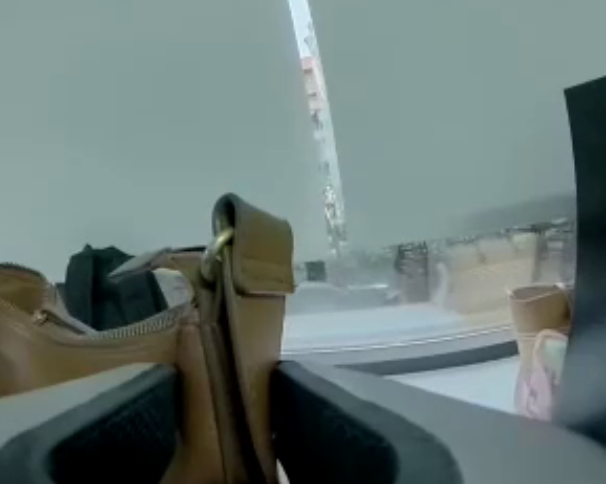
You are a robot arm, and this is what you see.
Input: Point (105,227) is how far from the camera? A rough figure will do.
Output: 75cm
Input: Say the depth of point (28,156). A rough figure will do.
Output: 70cm
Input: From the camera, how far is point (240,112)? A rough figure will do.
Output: 69cm
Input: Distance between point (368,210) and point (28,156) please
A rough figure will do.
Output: 98cm
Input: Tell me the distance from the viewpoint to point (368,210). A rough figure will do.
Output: 71cm
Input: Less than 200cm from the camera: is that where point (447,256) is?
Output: yes
